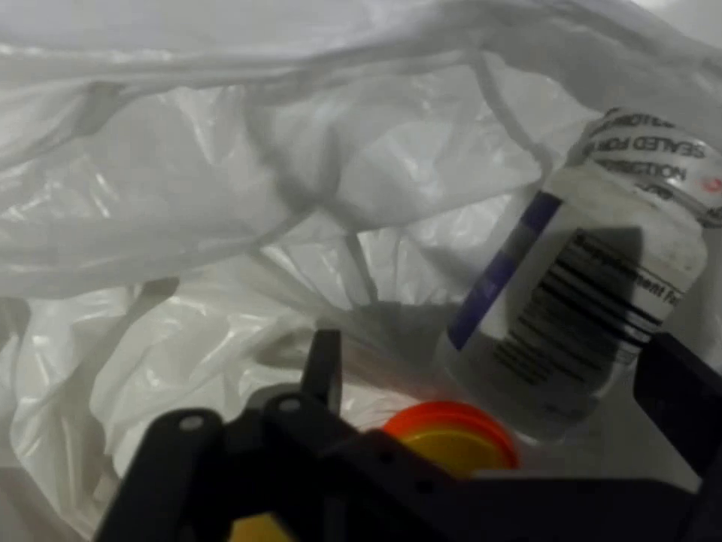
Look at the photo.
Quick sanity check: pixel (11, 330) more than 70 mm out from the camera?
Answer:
yes
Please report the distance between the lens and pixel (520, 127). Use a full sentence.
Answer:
The range from the camera to pixel (520, 127) is 148 mm.
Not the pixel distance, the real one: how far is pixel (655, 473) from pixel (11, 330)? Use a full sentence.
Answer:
Pixel (655, 473) and pixel (11, 330) are 212 mm apart.
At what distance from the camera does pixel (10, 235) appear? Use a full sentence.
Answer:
The camera is separated from pixel (10, 235) by 138 mm.
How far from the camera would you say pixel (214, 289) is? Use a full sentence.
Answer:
The distance from the camera to pixel (214, 289) is 177 mm.
